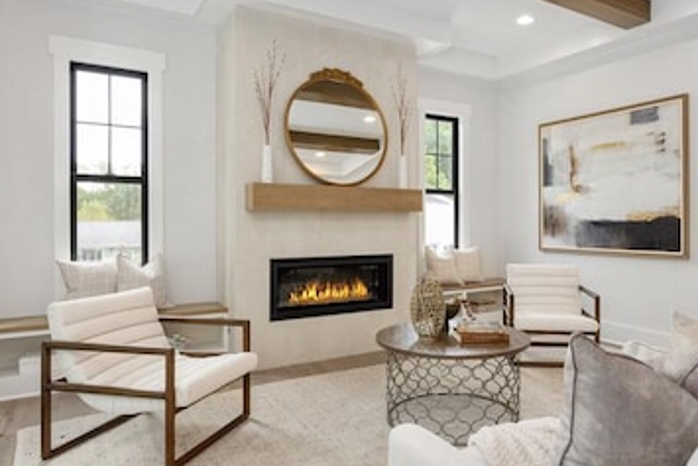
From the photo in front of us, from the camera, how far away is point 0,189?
403 centimetres

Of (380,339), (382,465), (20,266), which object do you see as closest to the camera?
(382,465)

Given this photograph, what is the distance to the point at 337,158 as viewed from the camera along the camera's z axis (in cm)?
459

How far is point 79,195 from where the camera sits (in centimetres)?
427

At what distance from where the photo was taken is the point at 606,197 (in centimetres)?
474

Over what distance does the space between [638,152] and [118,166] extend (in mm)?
4195

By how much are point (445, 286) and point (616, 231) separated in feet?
5.42

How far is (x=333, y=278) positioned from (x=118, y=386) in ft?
6.96

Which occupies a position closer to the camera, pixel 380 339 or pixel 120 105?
pixel 380 339

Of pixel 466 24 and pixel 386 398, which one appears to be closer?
pixel 386 398

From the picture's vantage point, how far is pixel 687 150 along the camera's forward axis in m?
4.03

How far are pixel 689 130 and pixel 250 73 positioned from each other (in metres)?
3.44

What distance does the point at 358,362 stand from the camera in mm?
4388

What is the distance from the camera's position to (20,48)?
159 inches

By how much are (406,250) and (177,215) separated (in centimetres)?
189

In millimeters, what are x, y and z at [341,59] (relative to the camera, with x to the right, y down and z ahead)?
(-33, -1424, 4530)

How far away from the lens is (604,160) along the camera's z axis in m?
4.74

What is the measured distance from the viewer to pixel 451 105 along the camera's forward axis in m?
5.80

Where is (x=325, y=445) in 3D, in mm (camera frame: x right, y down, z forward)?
(-95, 1061, 2821)

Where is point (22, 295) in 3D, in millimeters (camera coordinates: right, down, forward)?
(-2164, 419, 4084)

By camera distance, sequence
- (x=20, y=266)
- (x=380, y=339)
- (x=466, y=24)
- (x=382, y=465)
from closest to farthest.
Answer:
(x=382, y=465)
(x=380, y=339)
(x=20, y=266)
(x=466, y=24)

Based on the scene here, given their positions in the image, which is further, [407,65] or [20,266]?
[407,65]

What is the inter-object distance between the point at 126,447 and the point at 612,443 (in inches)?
100
